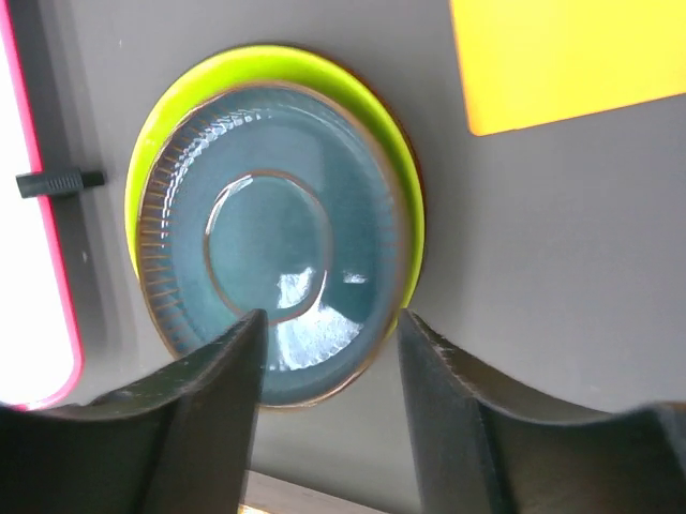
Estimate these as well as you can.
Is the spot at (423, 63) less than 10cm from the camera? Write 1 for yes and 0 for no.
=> 0
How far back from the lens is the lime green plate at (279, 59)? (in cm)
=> It's roughly 17.5cm from the lens.
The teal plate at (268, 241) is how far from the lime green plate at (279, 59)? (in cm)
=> I'd say 8.0cm.
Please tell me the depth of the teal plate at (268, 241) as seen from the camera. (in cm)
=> Roughly 20.2cm.
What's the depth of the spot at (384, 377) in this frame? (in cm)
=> The camera is 21.2cm from the spot at (384, 377).
